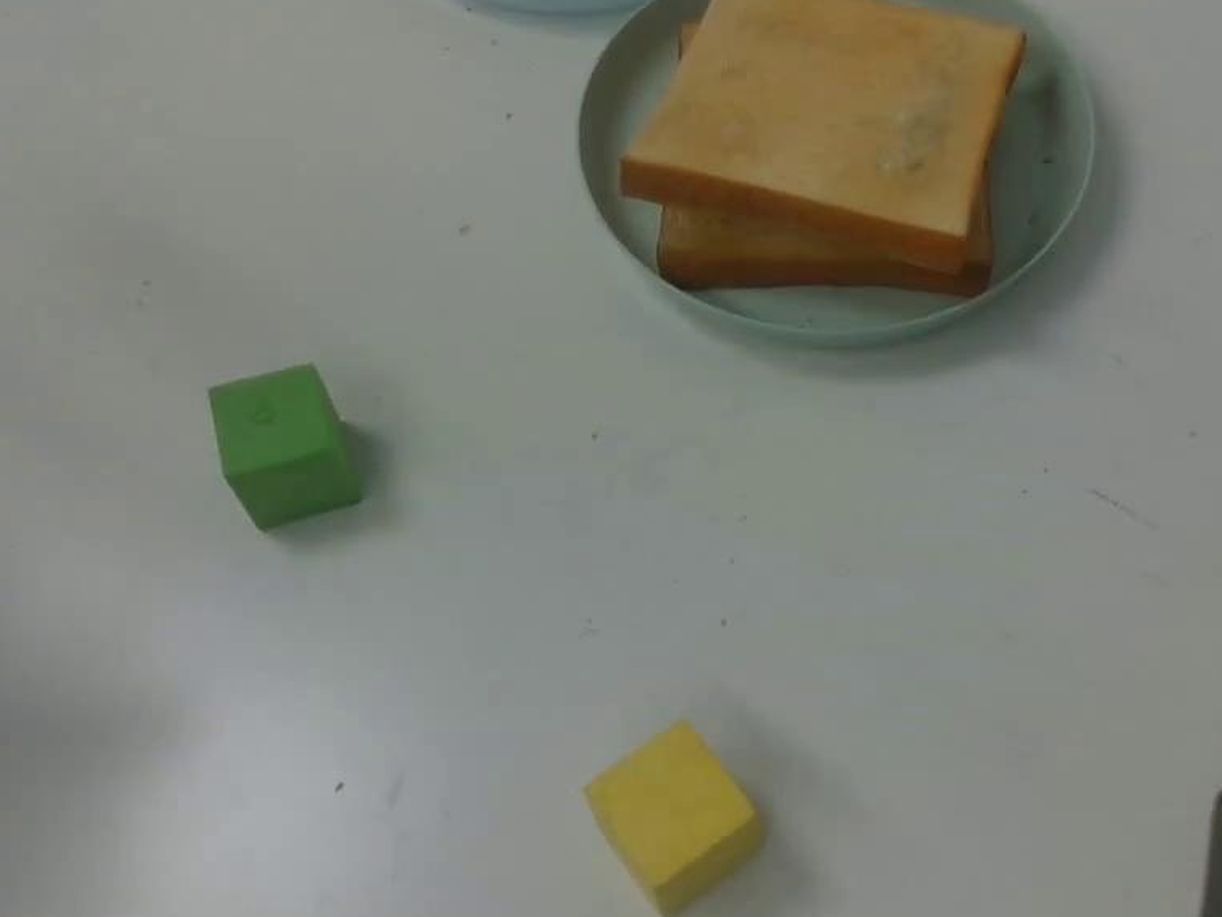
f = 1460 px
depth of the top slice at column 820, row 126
About 49.4 centimeters from the camera.
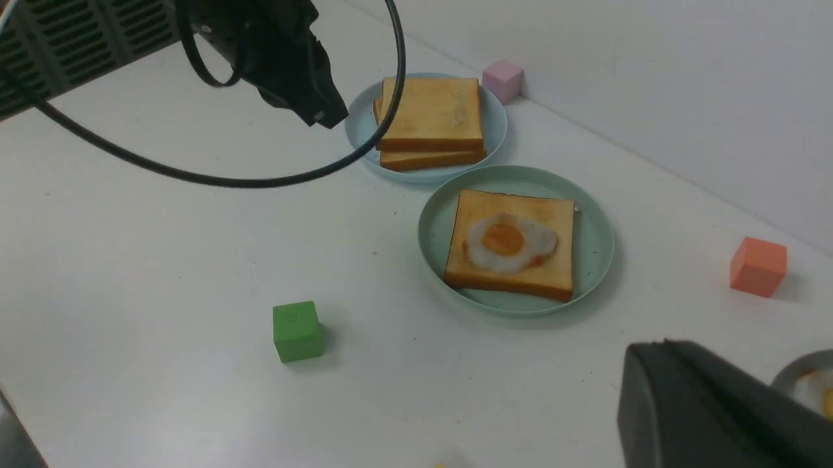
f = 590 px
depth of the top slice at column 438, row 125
About 64.6 centimeters from the camera.
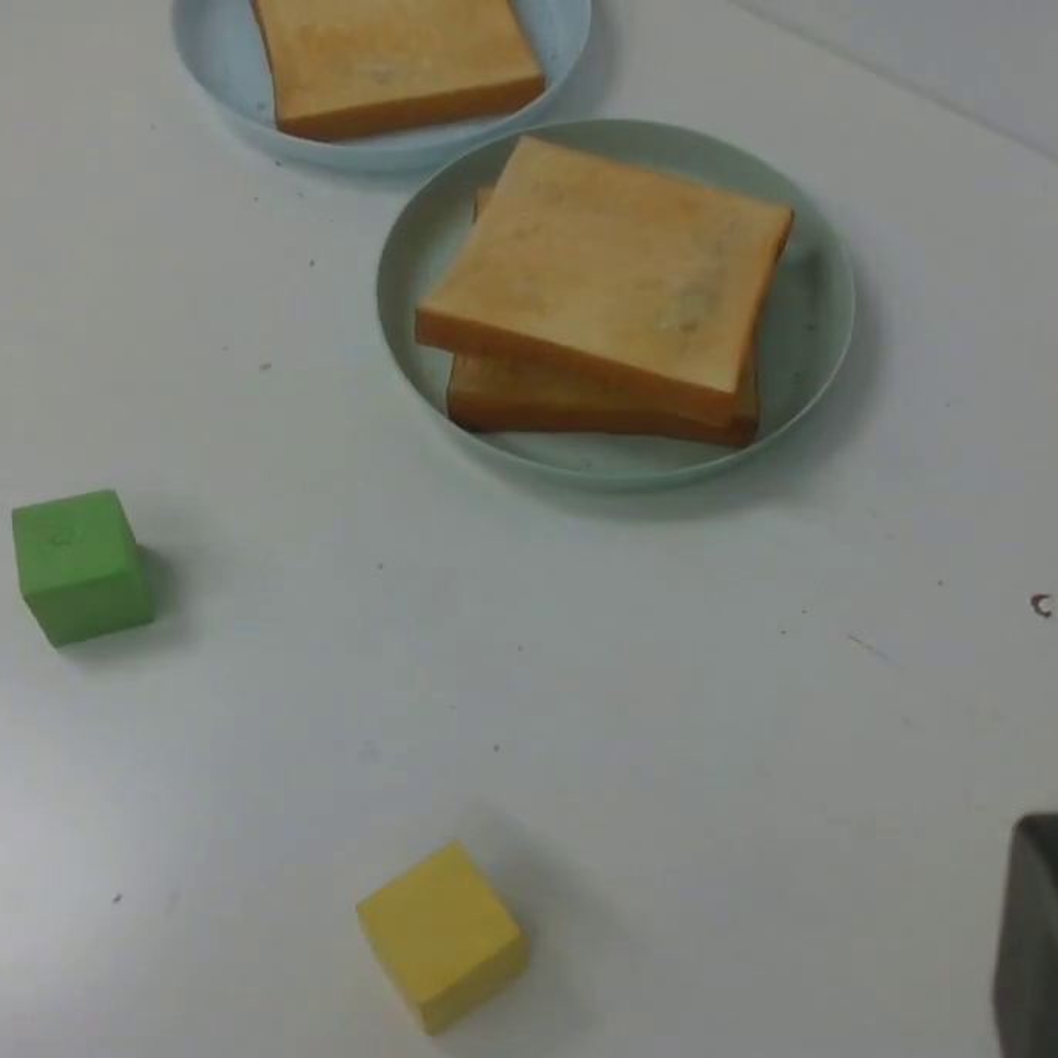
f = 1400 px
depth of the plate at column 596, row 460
About 52.2 centimeters from the camera.
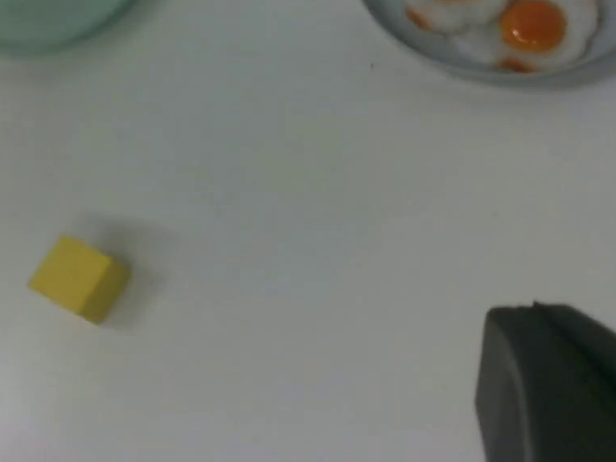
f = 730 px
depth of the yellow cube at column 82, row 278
About 39.2 centimeters from the camera.
